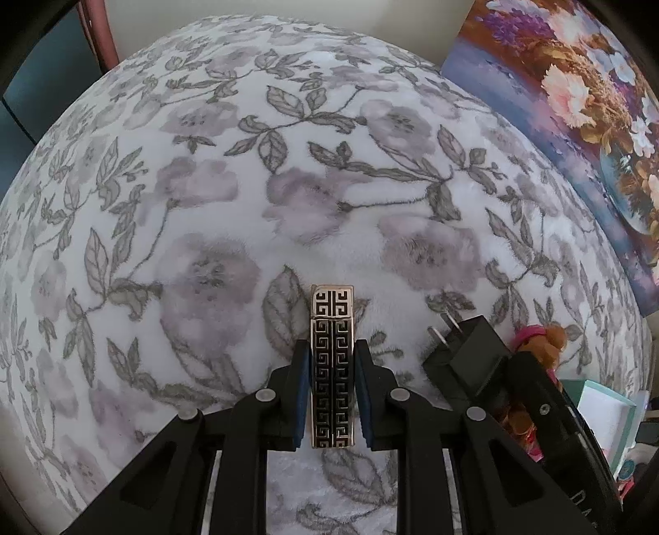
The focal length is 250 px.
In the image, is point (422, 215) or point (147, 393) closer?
point (147, 393)

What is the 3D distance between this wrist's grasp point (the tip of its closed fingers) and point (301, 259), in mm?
50

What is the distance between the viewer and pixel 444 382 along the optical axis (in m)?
0.116

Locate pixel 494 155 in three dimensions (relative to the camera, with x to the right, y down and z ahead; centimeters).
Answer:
(16.2, -12.5, 18.5)

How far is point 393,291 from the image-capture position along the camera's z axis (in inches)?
5.49

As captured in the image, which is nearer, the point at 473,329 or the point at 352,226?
the point at 473,329

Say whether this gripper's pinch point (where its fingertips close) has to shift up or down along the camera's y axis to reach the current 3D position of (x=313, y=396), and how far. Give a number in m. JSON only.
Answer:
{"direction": "down", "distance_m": 0.020}

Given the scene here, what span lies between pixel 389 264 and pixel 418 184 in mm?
68

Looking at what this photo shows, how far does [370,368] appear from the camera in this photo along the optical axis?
98 millimetres

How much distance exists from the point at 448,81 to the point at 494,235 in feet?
0.758

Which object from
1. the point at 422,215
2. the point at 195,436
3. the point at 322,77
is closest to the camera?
the point at 195,436

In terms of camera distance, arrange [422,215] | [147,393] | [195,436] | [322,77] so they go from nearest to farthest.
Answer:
[195,436]
[147,393]
[422,215]
[322,77]

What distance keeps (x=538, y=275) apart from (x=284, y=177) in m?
0.212

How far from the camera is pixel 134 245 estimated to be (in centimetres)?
12.9

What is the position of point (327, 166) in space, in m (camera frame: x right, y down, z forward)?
(-0.001, -0.078, 0.157)

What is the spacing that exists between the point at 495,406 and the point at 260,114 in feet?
0.835

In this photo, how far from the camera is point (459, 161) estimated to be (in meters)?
0.174

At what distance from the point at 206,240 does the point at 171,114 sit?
0.495 feet

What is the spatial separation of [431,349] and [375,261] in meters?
0.061

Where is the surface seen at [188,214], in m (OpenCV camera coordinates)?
(-0.088, -0.043, 0.137)

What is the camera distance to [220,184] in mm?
145

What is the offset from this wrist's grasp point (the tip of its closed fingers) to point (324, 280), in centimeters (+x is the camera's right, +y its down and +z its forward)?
(-0.2, -3.6, 0.6)

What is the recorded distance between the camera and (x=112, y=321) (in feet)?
0.378

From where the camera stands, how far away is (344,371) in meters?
0.115

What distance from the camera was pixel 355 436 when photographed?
0.388 ft

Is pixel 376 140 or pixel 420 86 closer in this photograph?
pixel 376 140

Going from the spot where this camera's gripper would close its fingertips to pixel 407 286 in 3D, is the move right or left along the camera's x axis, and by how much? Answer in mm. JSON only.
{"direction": "right", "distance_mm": 46}
